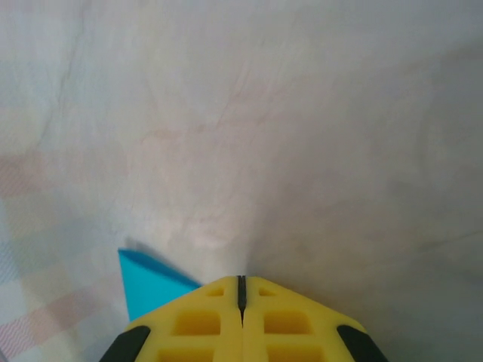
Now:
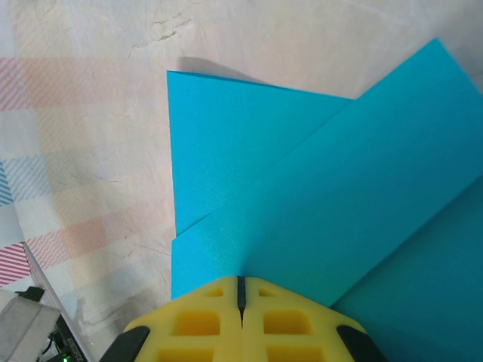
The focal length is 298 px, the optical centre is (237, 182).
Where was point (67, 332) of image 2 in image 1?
out of view
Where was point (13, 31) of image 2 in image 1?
out of view
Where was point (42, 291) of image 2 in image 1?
out of view
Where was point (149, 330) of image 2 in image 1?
on the gripper
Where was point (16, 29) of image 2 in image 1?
out of view
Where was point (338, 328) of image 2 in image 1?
on the gripper
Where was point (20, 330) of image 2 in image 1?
out of view
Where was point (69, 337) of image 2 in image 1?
out of view
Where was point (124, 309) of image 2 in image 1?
out of view
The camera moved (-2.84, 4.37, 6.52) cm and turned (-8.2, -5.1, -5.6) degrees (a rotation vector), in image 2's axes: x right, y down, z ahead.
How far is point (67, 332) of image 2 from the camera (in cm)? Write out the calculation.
In image 1: out of view, so can't triangulate
Depth ≈ 42.5 cm
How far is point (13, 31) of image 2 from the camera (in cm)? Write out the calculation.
In image 1: out of view, so can't triangulate
Depth ≈ 21.7 cm
